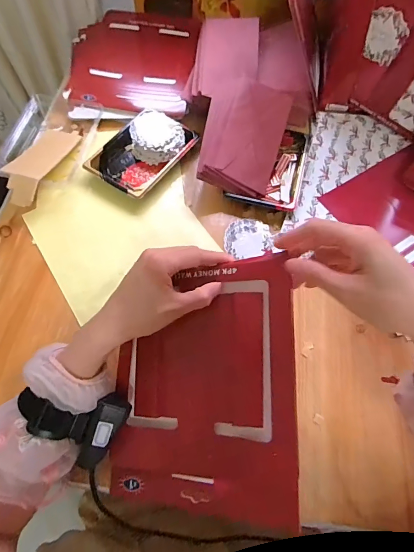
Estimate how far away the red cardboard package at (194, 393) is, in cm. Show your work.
Edges: (277, 252), (277, 530)
True span: about 27.9 cm
Span in the image = 530 - 252 = 278 px
Focal length: about 360 px
Depth = focal length * true span / span in the image = 360 * 27.9 / 278 = 36.1 cm
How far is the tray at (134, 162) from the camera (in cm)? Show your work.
Edges: (109, 184), (177, 121)
True span: about 14.8 cm
Span in the image = sqrt((177 - 109)^2 + (184 - 121)^2) = 93 px
Depth = focal length * true span / span in the image = 360 * 14.8 / 93 = 57.3 cm
